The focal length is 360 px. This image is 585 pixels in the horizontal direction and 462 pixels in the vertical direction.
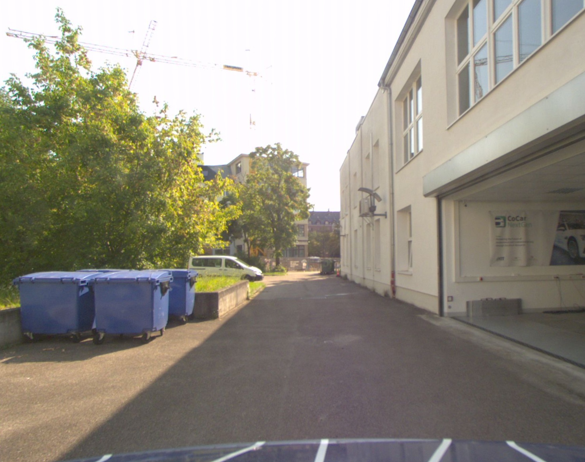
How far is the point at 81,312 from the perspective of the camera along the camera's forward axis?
7132 millimetres

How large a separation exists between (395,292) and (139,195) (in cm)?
967

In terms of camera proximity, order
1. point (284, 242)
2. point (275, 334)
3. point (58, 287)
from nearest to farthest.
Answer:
point (58, 287)
point (275, 334)
point (284, 242)

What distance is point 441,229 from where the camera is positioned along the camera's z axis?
9.23 meters

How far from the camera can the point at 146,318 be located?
6.86m

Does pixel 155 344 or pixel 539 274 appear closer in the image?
pixel 155 344

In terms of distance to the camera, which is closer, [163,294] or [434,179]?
[163,294]

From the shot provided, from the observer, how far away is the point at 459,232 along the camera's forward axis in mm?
9145

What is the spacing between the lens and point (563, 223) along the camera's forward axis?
9.09 metres

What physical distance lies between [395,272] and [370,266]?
4951 mm

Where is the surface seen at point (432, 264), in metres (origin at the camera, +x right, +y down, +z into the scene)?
(3.90, 0.93, 9.56)

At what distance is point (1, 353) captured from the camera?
673 centimetres

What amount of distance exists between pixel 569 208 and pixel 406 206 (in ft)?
15.1

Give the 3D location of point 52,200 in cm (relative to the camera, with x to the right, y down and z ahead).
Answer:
(-679, -83, 1120)

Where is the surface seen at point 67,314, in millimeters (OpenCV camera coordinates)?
(-4064, 1555, 6944)

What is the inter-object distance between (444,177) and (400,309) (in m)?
5.02

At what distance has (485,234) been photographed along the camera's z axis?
9.18 metres

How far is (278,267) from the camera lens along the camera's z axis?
41.6m

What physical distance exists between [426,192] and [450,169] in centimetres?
148

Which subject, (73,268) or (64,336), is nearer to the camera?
(64,336)

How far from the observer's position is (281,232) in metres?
39.0

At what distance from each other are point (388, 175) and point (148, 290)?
10.1 metres

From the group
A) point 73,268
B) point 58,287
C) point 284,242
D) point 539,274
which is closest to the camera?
point 58,287
